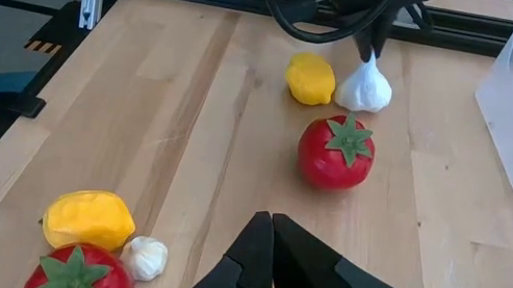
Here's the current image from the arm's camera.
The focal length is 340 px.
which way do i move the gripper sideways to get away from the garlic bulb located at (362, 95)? left
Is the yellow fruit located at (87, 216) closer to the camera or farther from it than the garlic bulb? closer
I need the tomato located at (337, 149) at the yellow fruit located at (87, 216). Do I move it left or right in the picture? left
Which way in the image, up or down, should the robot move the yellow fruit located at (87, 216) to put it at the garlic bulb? up
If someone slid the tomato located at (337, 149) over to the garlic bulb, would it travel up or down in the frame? up
